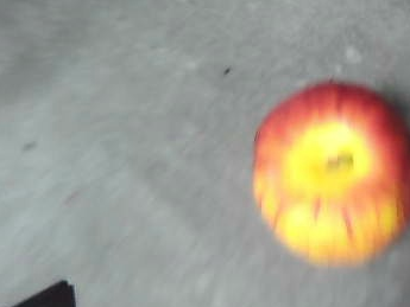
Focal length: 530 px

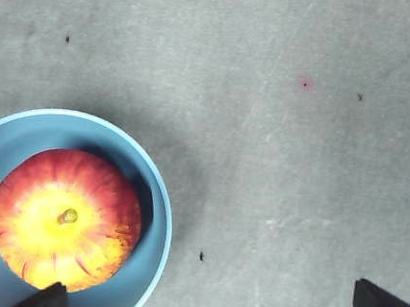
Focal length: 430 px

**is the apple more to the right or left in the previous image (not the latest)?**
right

